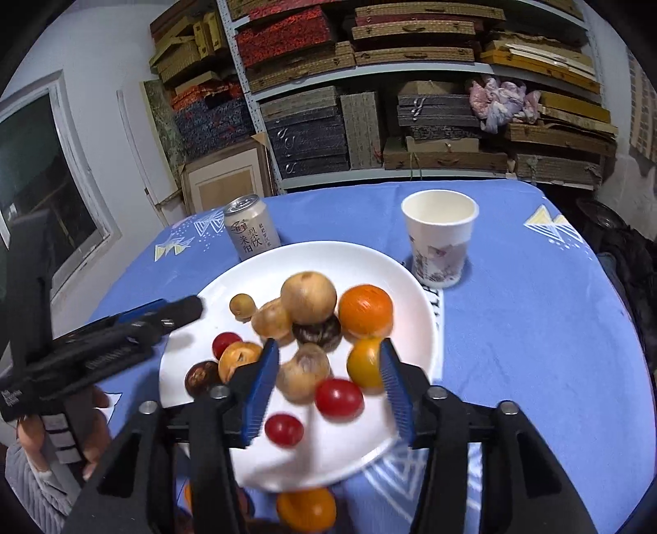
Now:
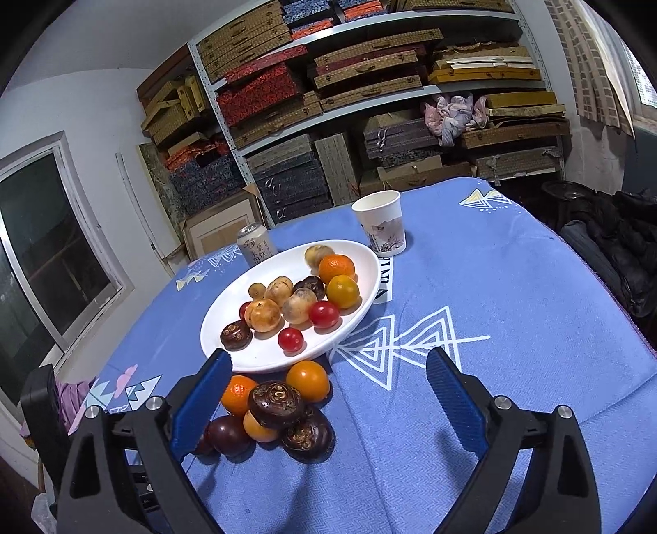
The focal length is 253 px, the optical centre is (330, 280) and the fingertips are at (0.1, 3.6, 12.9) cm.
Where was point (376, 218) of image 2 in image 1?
[438, 238]
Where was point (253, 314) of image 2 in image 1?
[232, 372]
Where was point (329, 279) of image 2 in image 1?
[356, 330]
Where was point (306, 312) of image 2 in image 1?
[312, 393]
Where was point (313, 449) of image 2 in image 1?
out of view
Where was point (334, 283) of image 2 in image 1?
[362, 354]
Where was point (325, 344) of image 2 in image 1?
[344, 475]
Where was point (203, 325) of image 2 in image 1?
[166, 351]
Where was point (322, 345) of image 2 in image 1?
[340, 476]
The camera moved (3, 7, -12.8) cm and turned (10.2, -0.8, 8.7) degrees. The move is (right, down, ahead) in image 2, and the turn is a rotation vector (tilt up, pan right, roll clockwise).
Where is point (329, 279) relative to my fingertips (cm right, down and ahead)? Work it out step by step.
Same point in image 1: (356, 330)
Lens distortion: small
With the camera's turn undone = (356, 330) rotated by (-10.2, 0.8, -8.7) degrees = (372, 374)
Parallax in y = 374 - 279 = 95 px
Pixels from centre = 374 - 280 = 94 px
Depth = (focal length × move down - pixels from centre × move ahead) / parallax = (253 × 7 - 94 × (-12.8)) / 95 = (1771 - (-1203.2)) / 95 = 2974.2 / 95 = 31.3 cm
Right of the camera = (x - centre x) × depth / focal length = (329 - 330) × 31.3 / 253 = -0.1 cm
Down from the camera = (y - centre y) × depth / focal length = (279 - 280) × 31.3 / 253 = -0.1 cm
Offset = (right, down, depth) - fingertips = (-0.1, -0.1, 31.3) - (0.1, 3.6, 12.9) = (-0.2, -3.7, 18.4) cm
Would the fingertips close on that exact spot? no
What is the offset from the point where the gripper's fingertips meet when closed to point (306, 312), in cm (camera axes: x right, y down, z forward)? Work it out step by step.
Same point in image 1: (312, 393)
Lens distortion: small
With the camera's turn undone = (312, 393) rotated by (-10.2, 0.8, -8.7) degrees = (337, 454)
Parallax in y = 454 - 312 = 142 px
Pixels from centre = 454 - 280 = 174 px
Depth = (focal length × move down - pixels from centre × move ahead) / parallax = (253 × 7 - 174 × (-12.8)) / 142 = (1771 - (-2227.2)) / 142 = 3998.2 / 142 = 28.2 cm
Right of the camera = (x - centre x) × depth / focal length = (306 - 330) × 28.2 / 253 = -2.7 cm
Down from the camera = (y - centre y) × depth / focal length = (312 - 280) × 28.2 / 253 = 3.6 cm
Offset = (right, down, depth) - fingertips = (-2.7, 3.6, 28.2) - (0.1, 3.6, 12.9) = (-2.8, 0.0, 15.3) cm
Would the fingertips close on that exact spot? no
